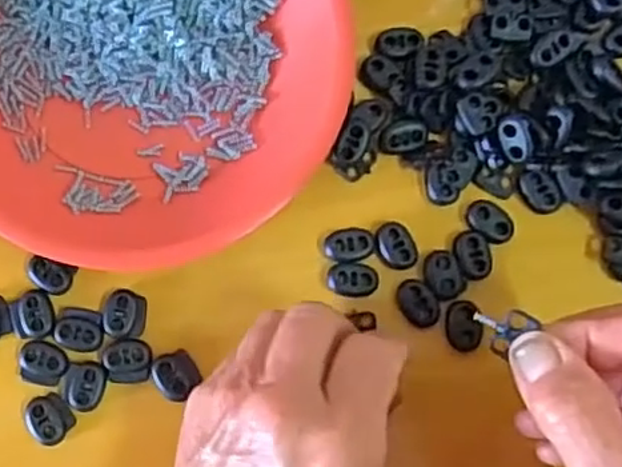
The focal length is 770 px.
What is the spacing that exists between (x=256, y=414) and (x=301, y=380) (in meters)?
0.020

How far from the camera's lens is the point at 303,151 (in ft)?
1.134

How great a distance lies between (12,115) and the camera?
34.2 centimetres

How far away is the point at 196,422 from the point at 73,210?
11.2 cm

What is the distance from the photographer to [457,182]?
36.8cm

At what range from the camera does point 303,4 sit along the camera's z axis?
1.189 feet

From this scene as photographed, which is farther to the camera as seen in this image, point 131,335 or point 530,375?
point 131,335

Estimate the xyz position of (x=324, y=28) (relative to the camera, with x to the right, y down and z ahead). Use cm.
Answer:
(0.3, -9.0, 35.5)

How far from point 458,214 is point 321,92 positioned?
0.272 feet

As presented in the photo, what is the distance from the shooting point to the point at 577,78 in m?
0.382

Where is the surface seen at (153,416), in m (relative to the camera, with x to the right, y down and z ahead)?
(-0.070, 0.081, 0.332)

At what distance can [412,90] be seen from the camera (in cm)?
36.8

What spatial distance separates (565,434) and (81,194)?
0.696 feet

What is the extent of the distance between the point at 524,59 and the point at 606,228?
0.084 meters

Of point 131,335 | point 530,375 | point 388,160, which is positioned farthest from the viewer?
point 388,160

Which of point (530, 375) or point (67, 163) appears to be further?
point (67, 163)

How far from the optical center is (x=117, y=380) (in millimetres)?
326

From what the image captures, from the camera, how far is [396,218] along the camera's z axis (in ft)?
1.207

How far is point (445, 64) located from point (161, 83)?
0.128m

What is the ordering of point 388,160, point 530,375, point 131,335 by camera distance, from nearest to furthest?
point 530,375
point 131,335
point 388,160

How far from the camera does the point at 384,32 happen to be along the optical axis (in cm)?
37.9

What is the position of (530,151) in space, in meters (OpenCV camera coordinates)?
(0.091, -0.035, 0.367)
